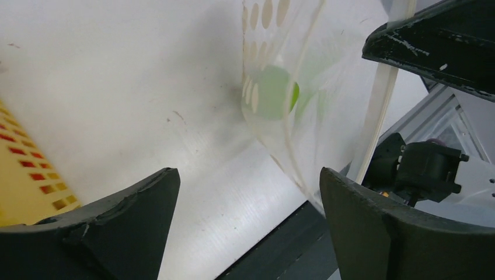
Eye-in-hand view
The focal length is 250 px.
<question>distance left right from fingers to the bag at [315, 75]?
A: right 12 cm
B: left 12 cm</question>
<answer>A</answer>
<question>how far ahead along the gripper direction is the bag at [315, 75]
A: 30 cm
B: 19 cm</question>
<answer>A</answer>
